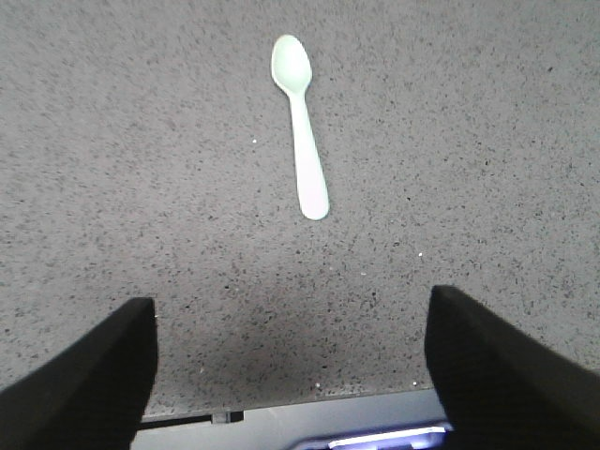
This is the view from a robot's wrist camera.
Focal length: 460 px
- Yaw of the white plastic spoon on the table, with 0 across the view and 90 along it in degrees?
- 78 deg.
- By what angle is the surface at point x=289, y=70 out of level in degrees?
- 5 deg.
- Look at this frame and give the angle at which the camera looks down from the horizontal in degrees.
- 71 deg.
